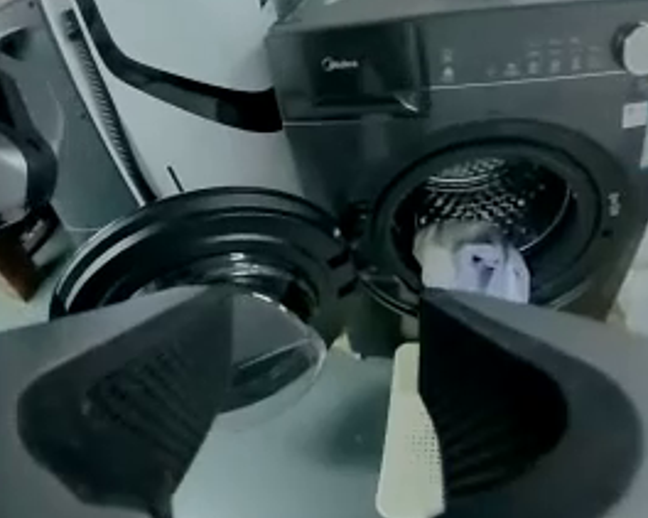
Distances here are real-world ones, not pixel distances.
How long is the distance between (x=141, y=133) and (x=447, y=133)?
58.7 centimetres

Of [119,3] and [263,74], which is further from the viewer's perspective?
[263,74]

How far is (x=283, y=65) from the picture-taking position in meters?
0.441

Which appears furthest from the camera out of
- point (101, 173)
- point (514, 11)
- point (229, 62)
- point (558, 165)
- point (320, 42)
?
point (101, 173)

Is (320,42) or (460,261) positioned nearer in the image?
(320,42)

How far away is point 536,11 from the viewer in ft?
1.040

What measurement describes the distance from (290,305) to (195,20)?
1.718 feet

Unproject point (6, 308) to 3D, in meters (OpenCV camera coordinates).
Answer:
(-1.348, 0.317, 1.394)

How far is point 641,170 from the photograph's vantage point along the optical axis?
0.449 meters

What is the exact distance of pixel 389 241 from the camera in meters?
0.656

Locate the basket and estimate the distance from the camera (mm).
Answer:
(413,438), 759 mm

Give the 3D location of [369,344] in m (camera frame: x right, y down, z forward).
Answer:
(0.110, 0.213, 0.955)

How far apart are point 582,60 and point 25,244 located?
1.947 metres

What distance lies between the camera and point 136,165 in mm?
726

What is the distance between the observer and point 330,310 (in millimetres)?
677

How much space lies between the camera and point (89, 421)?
61mm

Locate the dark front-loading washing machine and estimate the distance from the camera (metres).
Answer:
(482, 82), 0.394 metres

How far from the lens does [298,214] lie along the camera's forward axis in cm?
52.8

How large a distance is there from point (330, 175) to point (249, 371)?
31.3 centimetres
